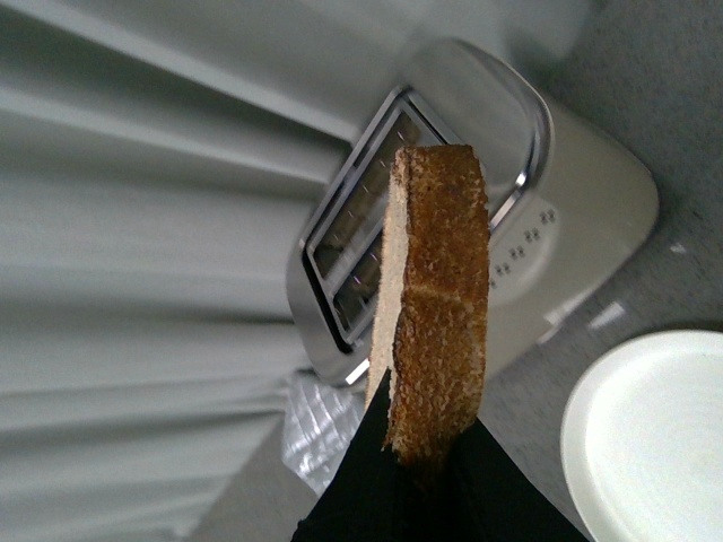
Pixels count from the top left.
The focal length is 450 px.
**Question:** Next, the distance between the point at (x=203, y=332) and the bread seen at (x=435, y=306). Give it in centimetres.
**Answer:** 50.1 centimetres

**Question:** Next, the distance between the point at (x=55, y=76) and the toaster seen at (x=565, y=226). Give it in centimetres.
**Answer:** 35.1 centimetres

**Question:** Next, the distance between the point at (x=583, y=359) and the point at (x=590, y=470). Give it in centimetres.
**Answer:** 8.6 centimetres

**Question:** Next, the distance between the point at (x=84, y=201) and the point at (x=534, y=313). Give it in centimetres.
**Answer:** 36.2 centimetres

**Question:** Find the depth of the toaster seen at (x=565, y=226). Give it in centimetres.
**Answer:** 26.4 centimetres

**Question:** What depth does the camera see the point at (x=84, y=201) at? Give it in centimetres.
**Answer:** 35.5 centimetres

